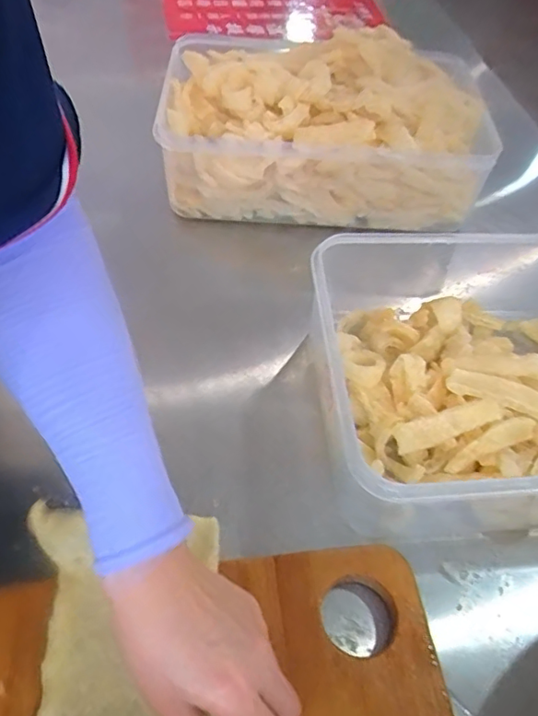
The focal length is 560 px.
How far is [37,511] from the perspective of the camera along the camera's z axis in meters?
0.377

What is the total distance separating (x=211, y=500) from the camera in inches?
17.14

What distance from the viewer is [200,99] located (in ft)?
2.027

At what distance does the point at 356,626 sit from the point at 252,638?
0.408 ft

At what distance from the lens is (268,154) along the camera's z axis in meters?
0.578

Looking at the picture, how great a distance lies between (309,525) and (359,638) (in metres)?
0.083

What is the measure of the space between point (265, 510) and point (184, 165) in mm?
373

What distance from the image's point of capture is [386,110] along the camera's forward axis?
57.2cm

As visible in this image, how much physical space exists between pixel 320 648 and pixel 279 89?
530mm

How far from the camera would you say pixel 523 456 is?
0.436 m

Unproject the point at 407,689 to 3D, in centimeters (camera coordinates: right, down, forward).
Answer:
(8.6, 20.6, 34.9)

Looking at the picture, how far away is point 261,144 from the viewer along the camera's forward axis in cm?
58.2

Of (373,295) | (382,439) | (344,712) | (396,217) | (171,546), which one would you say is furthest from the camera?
(396,217)

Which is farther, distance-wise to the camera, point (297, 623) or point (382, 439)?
point (382, 439)

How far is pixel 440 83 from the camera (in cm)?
65.7

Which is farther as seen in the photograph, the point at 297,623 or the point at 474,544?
the point at 474,544

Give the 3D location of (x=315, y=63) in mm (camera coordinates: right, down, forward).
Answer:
(51, -323, 615)

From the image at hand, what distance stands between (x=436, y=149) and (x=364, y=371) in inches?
10.28

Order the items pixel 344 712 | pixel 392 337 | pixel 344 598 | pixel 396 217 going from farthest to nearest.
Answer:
pixel 396 217 → pixel 392 337 → pixel 344 598 → pixel 344 712

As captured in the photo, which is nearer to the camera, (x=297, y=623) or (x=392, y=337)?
(x=297, y=623)

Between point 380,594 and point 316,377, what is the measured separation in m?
0.189

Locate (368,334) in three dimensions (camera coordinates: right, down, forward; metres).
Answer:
(0.091, -0.022, 0.515)

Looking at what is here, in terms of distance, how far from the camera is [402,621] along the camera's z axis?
14.91 inches
